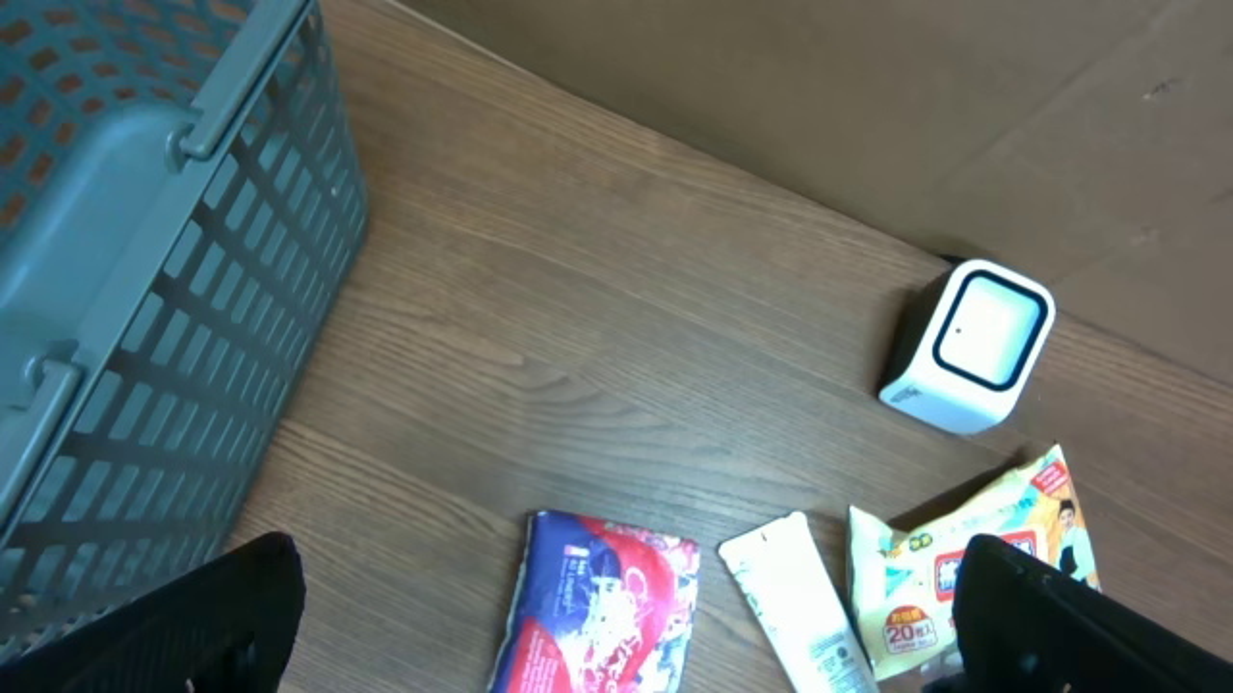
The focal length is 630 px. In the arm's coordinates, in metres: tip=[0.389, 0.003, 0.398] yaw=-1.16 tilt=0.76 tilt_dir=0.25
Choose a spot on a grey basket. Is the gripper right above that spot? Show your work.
Grey basket: pixel (185, 205)
Going straight down, the gripper lands at: (536, 544)
Gap right in the picture: about -0.153 m
Gap up in the picture: about 0.131 m
Picture right, in the arm's axes = (cos(yaw), sin(yaw)) = (cos(-1.16), sin(-1.16)) = (0.399, -0.917)
Picture up, in the arm's axes = (-sin(yaw), cos(yaw)) = (0.917, 0.399)
Move = gap right * picture right + gap up * picture up = -0.153 * (0.399, -0.917) + 0.131 * (0.917, 0.399) = (0.059, 0.193) m
New position = tip + move = (0.389, 0.003) + (0.059, 0.193) = (0.448, 0.196) m
Length of the move = sqrt(0.059^2 + 0.193^2) = 0.202 m
Lined up (within 0.02 m)? 0.202 >= 0.02, so no
